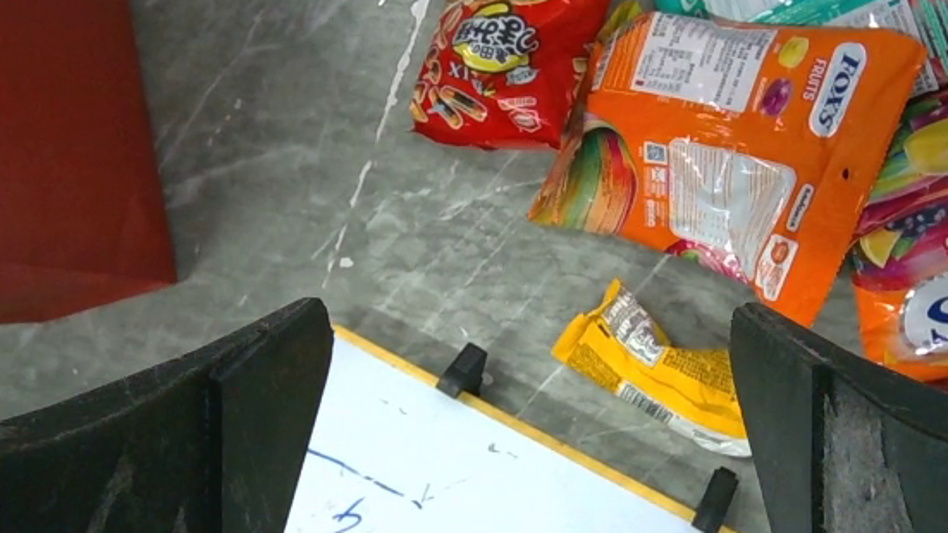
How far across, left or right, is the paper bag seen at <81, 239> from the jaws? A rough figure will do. 25cm left
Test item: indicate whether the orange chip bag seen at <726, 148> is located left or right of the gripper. right
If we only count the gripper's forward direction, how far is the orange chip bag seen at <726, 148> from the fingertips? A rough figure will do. around 14cm
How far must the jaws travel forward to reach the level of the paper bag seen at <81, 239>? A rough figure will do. around 14cm
